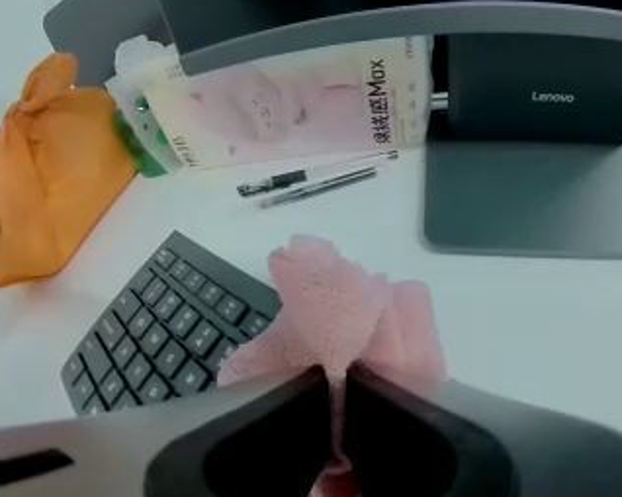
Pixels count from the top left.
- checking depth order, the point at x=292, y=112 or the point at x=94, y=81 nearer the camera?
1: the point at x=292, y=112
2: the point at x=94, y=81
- 1
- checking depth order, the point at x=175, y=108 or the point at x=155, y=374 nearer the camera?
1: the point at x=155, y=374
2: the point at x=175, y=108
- 1
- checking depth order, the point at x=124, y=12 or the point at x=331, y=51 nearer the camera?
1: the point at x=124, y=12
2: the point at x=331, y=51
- 2
